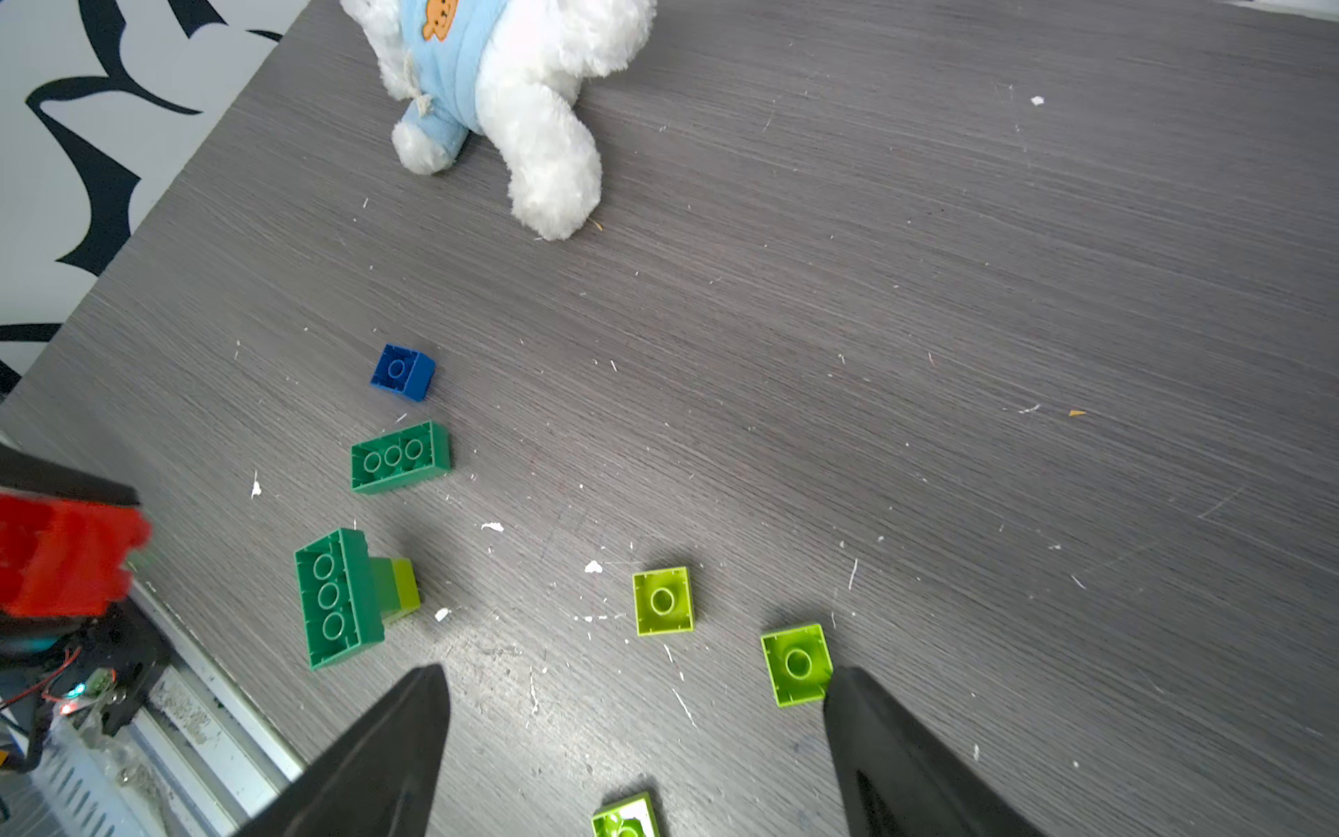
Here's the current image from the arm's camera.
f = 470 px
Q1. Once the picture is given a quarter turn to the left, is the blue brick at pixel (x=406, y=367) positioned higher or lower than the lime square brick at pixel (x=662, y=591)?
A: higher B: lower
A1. B

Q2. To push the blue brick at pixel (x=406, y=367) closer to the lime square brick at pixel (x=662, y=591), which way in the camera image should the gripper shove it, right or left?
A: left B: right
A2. B

